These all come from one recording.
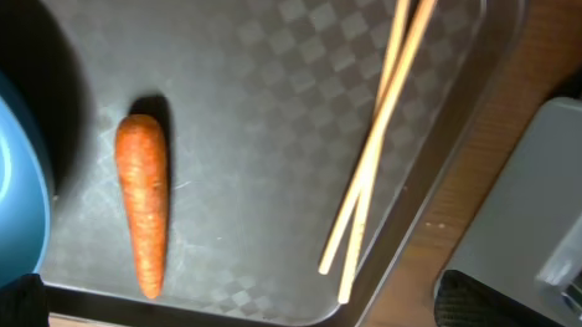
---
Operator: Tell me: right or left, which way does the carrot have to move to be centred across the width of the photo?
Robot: right
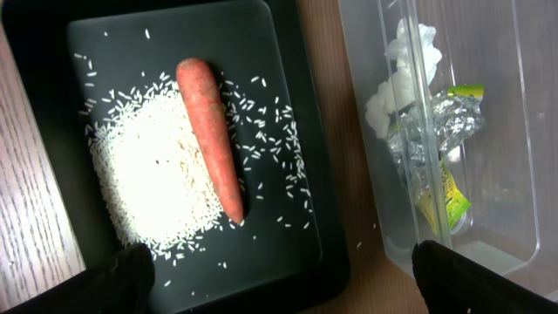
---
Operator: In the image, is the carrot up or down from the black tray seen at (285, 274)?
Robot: up
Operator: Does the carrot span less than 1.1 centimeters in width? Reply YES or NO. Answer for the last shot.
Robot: NO
